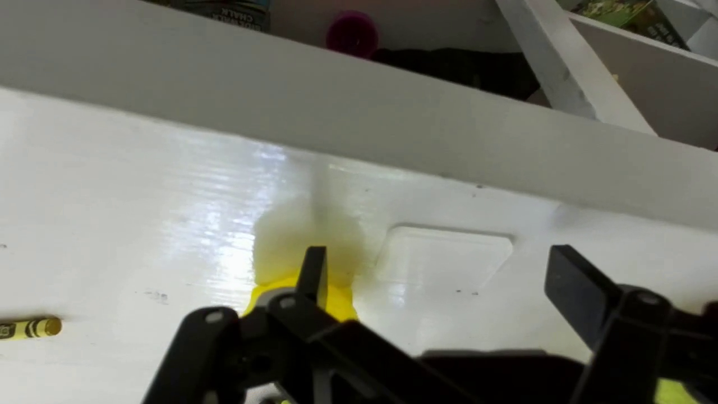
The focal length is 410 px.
**Question:** Need the farther of the point at (107,220) and the yellow cup near (339,299) from the camera.
**Answer:** The yellow cup near (339,299).

**Question:** Tell me how far into the scene the crayon near (31,328) sits, measured from the camera. (in centimetres)
**Answer:** 20.8cm.

**Question:** what is distance of the point at (358,122) to the camera
(in centimetres)
**Answer:** 14.4cm.

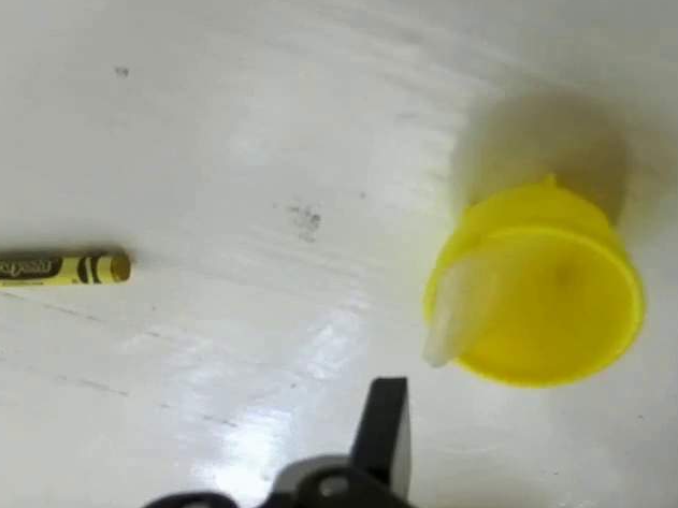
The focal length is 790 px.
**Question:** Need the farther of the yellow cup near (567,327) and the yellow crayon near (13,271) from the camera.
**Answer:** The yellow crayon.

**Question:** Tell me how far into the scene the point at (173,218) sits, measured from the camera. (in centimetres)
**Answer:** 25.4cm.

**Question:** what is distance of the point at (186,260) to the camera
(in centimetres)
**Answer:** 26.5cm.

